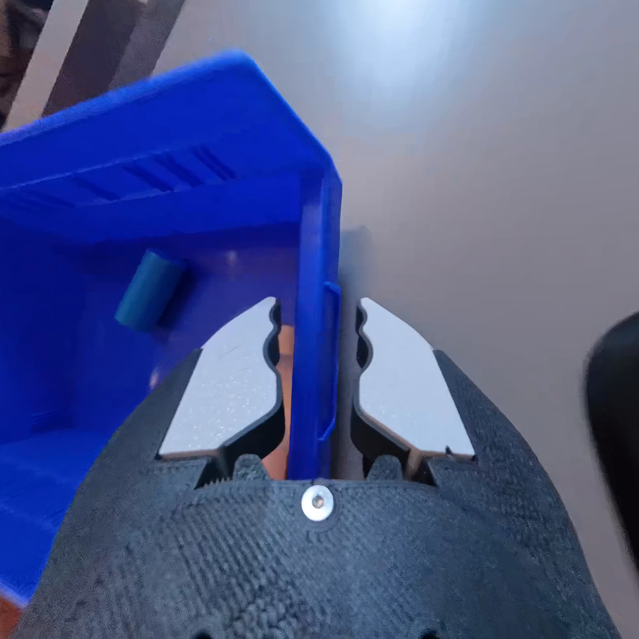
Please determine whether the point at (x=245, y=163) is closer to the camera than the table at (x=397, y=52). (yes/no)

yes

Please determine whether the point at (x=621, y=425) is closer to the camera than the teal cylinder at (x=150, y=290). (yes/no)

yes

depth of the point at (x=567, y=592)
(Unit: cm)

It's roughly 4.3 cm from the lens.

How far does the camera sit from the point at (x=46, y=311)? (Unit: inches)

The depth is 9.7 in.

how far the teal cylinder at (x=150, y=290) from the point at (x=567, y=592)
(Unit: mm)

About 238 mm apart.

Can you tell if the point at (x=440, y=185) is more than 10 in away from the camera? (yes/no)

no

